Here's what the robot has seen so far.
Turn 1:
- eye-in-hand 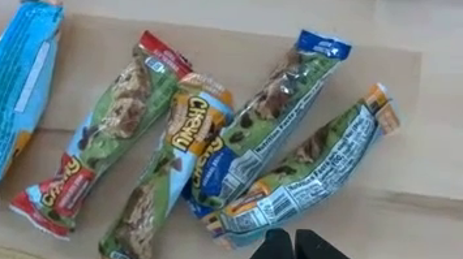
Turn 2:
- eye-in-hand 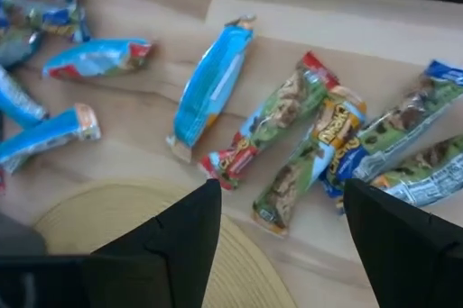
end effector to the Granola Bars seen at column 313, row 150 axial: 4.3 in
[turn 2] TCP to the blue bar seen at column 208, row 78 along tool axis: 6.1 in
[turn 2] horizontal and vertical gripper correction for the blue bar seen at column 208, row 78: 2.2 in to the left, then 0.8 in up
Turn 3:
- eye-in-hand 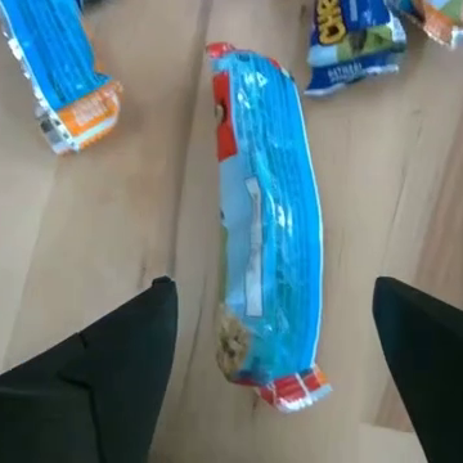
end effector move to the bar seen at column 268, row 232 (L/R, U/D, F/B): 0.1 in to the left, then 0.3 in up, then 1.2 in forward
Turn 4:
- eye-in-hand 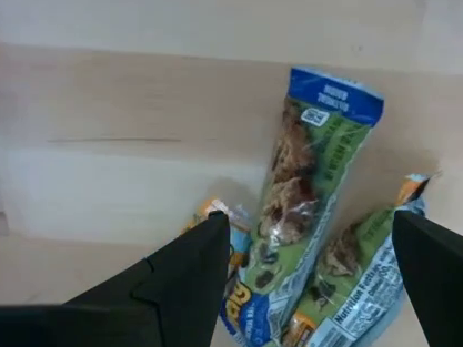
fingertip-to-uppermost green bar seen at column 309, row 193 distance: 1.1 in
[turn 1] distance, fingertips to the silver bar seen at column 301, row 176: 5.5 in
